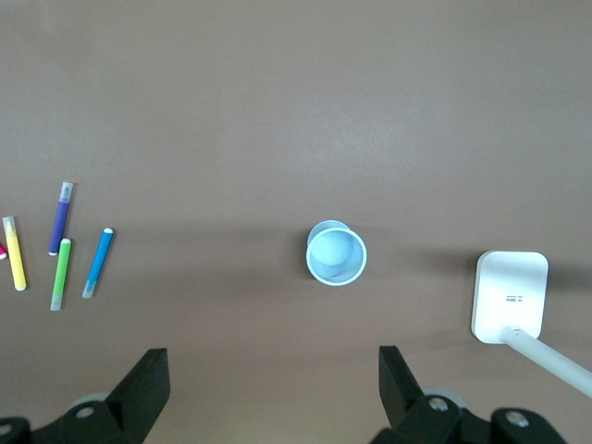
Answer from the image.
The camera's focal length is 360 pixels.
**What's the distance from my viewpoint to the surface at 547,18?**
58.2 cm

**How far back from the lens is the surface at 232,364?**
66.0 cm

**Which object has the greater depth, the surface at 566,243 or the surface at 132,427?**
The surface at 566,243

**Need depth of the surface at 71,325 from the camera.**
65.1 cm

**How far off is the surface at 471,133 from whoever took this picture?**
60.6 cm

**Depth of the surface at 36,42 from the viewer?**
59.0 cm

